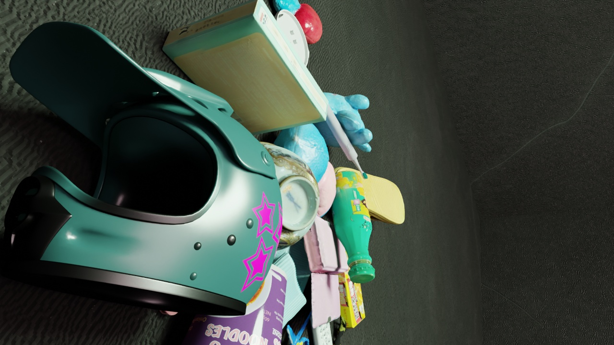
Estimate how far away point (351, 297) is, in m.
0.914
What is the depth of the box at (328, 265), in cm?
77.5
